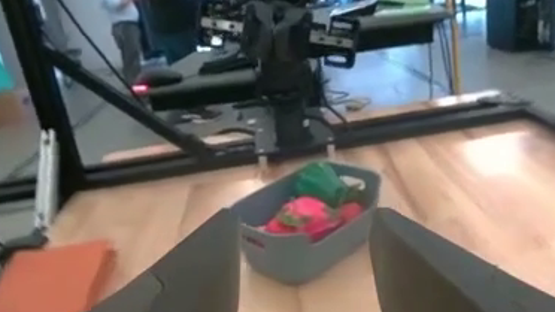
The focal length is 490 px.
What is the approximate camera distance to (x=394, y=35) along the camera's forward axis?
3.468 ft

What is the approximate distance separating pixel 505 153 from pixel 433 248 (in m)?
0.639

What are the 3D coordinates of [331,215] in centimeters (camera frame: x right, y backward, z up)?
(5.4, -49.0, -5.9)

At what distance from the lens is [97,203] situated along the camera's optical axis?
716mm

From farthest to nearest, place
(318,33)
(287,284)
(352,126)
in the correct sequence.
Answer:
(352,126) → (318,33) → (287,284)

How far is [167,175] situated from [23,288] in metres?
0.310

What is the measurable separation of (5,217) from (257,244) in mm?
483

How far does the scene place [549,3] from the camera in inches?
167.90

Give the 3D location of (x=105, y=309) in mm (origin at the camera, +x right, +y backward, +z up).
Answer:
(-22, -63, -20)

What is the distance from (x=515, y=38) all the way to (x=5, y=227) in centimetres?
472.6

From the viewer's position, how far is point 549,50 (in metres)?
4.466

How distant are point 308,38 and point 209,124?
552 mm

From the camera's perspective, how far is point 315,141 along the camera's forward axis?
29.76 inches

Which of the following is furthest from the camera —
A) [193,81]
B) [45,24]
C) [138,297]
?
[193,81]

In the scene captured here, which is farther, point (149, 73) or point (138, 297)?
point (149, 73)

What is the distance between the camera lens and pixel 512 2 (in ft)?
14.366

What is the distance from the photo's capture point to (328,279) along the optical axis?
1.495ft

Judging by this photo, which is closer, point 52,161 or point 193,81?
point 52,161

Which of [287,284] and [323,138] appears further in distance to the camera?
[323,138]

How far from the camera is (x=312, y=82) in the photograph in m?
0.744

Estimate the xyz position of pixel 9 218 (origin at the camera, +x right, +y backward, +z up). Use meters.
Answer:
(-0.403, -0.720, -0.094)

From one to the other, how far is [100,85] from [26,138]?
3977 millimetres

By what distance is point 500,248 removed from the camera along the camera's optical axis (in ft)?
1.509
